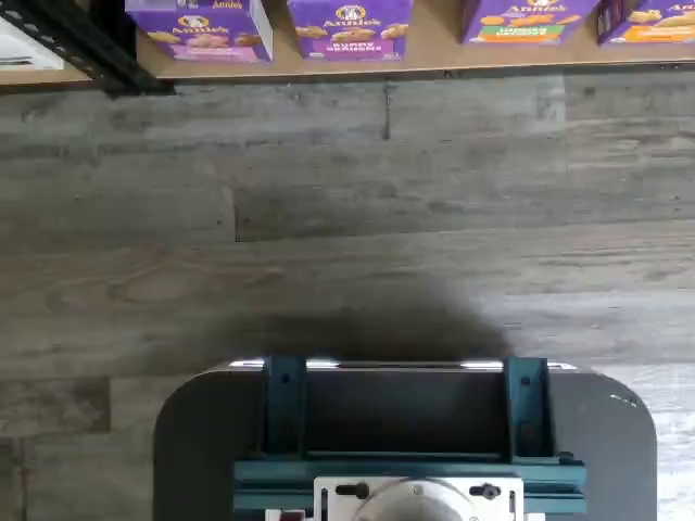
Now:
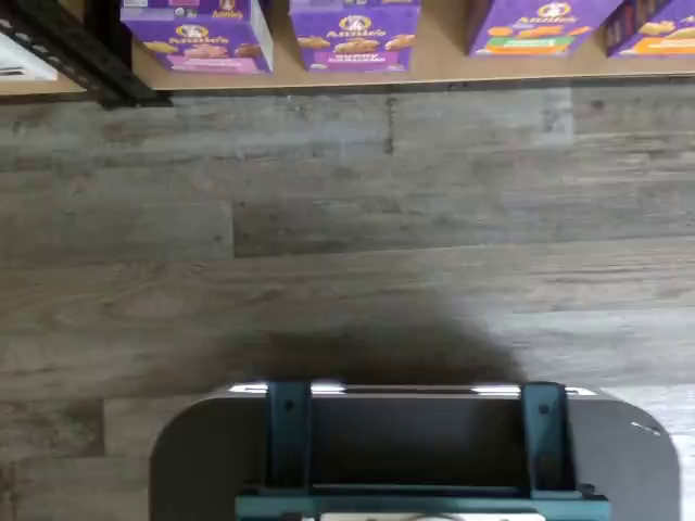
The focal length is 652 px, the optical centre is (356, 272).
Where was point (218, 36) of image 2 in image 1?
[219, 26]
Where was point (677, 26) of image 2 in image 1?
[664, 14]
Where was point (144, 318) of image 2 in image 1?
[149, 300]
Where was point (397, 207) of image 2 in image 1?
[395, 193]
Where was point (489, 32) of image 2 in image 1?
[481, 20]
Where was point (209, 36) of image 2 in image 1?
[209, 26]
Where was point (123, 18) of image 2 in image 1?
[127, 9]
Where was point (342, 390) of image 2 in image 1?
[336, 365]
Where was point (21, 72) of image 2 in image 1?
[29, 61]
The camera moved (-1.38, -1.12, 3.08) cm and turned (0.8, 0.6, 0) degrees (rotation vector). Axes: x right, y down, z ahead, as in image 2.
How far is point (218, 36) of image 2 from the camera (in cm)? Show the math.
In image 1: (219, 26)
Lens distortion: small
Corrected for the turn = (219, 26) rotated by (-0.8, -0.6, 0) degrees = (213, 36)
Parallax in x = 213 - 218 = -5 px, too small to triangulate
Depth by eye: about 73.9 cm
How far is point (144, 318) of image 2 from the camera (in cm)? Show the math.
In image 1: (149, 300)
Lens distortion: small
Corrected for the turn = (149, 300) rotated by (-0.8, -0.6, 0) degrees = (141, 309)
Parallax in y = 309 - 318 = -9 px, too small to triangulate
Depth by eye: about 96.3 cm
